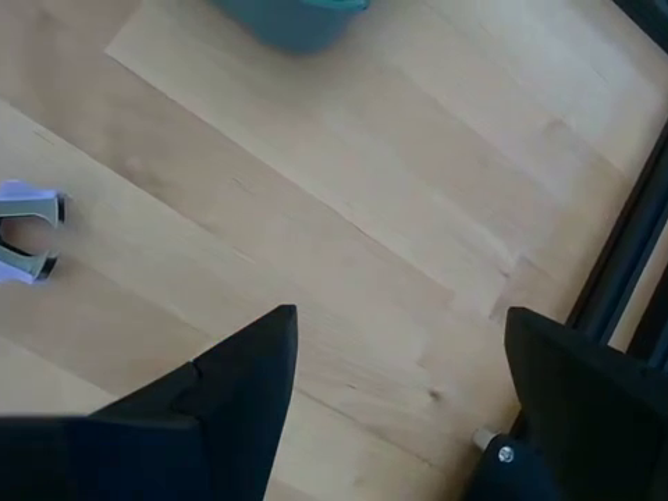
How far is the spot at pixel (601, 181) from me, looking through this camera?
~30 centimetres.
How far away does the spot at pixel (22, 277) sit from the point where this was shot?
~21 centimetres.
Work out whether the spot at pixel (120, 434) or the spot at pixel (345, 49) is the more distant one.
The spot at pixel (345, 49).
